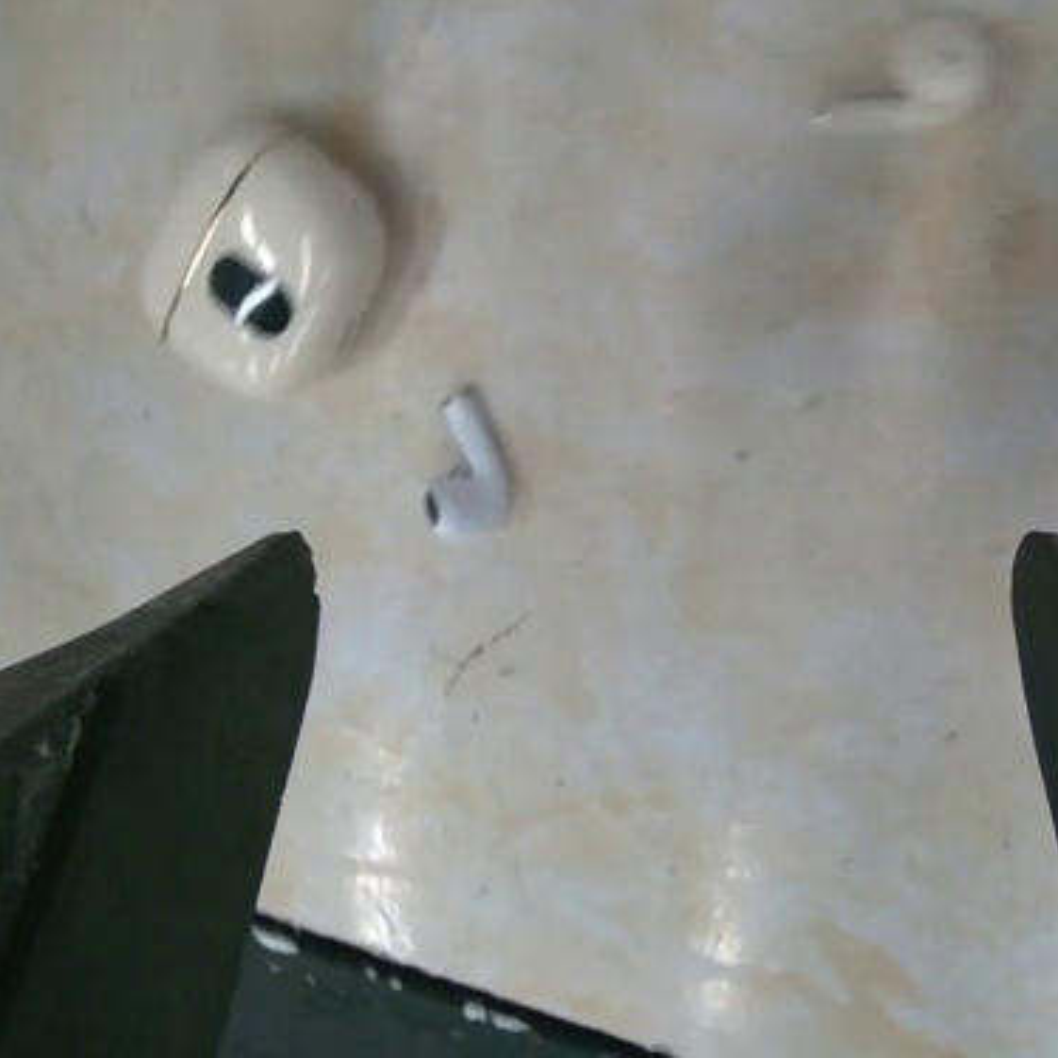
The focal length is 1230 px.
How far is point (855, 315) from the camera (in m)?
0.232
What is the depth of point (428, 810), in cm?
29.6
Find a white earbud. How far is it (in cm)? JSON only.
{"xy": [940, 60], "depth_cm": 21.4}
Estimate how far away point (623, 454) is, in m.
0.254
